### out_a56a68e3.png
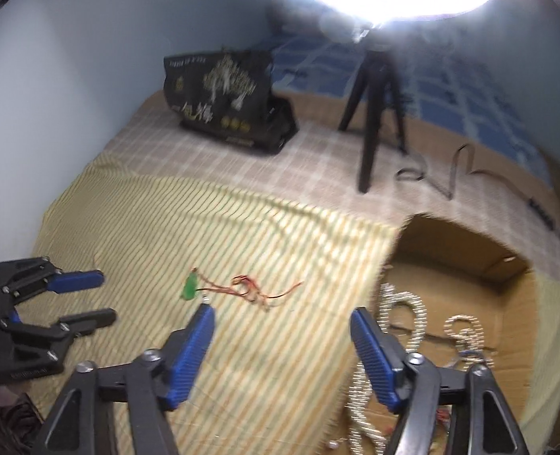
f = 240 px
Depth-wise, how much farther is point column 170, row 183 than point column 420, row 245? The gap is 120 mm.
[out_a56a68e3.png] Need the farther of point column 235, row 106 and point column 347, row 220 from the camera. Point column 235, row 106 is farther.
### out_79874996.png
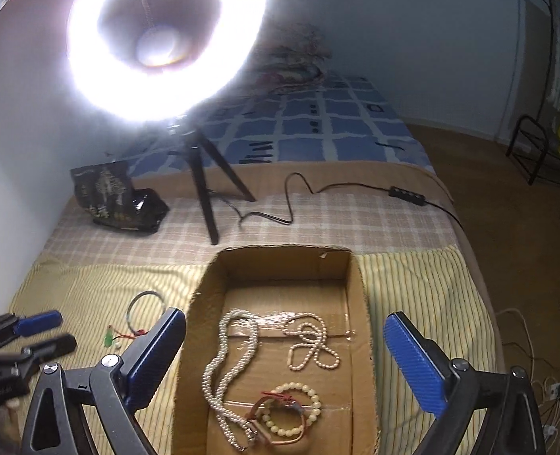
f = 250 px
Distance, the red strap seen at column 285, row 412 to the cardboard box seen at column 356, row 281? About 163 mm.
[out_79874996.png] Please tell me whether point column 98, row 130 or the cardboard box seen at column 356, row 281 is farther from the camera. The more distant is point column 98, row 130.
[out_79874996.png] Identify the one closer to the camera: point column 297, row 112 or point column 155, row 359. Point column 155, row 359 is the nearer one.
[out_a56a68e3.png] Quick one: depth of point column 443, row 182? The camera is 287 mm from point column 443, row 182.
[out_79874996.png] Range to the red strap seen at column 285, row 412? Somewhere near 200 mm.
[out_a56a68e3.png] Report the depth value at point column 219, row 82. 293 mm or so.
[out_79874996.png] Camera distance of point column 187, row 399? Estimated at 183 mm.
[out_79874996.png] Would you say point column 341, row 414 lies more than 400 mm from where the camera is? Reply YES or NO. NO
